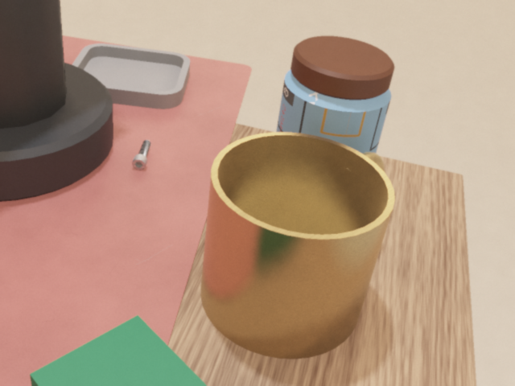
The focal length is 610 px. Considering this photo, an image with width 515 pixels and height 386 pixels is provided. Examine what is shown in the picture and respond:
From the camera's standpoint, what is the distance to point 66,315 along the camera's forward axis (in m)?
0.301

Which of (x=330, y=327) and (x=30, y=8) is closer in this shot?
(x=330, y=327)

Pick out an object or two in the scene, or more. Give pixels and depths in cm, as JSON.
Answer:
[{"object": "mug", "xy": [285, 269], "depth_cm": 26.4}]

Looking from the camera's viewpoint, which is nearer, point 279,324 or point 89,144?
point 279,324

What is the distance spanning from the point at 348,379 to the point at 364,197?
9.1cm

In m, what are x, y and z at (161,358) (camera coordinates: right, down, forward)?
(-0.035, 0.060, 0.221)

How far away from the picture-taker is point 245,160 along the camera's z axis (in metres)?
0.318

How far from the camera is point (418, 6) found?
374.2 centimetres

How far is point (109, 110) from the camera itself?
405mm

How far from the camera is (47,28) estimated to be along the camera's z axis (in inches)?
13.97

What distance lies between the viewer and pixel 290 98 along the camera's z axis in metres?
0.354

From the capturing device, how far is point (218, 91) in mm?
517

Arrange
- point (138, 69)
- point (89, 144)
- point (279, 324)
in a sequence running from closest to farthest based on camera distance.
point (279, 324)
point (89, 144)
point (138, 69)

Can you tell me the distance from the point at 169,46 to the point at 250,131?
8.033ft

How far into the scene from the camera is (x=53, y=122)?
0.379 meters

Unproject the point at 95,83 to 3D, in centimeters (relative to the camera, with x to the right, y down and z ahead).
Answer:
(-11.3, -7.7, 42.8)

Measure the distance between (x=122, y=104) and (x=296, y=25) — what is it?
2877 mm

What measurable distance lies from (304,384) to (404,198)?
0.589 ft
